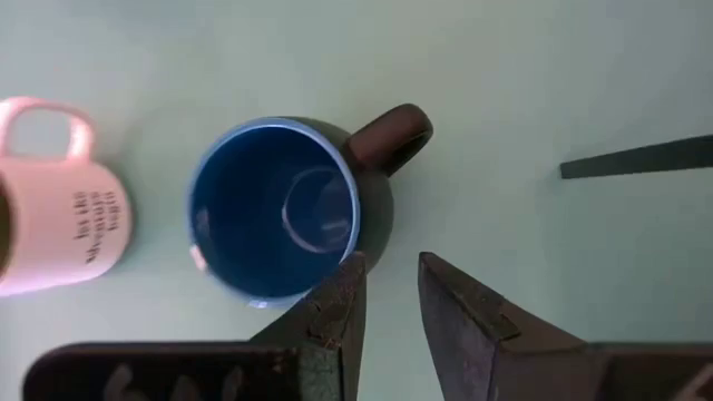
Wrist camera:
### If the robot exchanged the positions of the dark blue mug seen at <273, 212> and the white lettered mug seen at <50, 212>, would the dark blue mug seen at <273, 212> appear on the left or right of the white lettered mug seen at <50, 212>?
left

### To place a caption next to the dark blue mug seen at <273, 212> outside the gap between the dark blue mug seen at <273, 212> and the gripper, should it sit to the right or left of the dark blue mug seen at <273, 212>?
left

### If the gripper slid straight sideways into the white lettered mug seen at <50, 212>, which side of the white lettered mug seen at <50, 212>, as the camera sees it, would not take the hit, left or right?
left

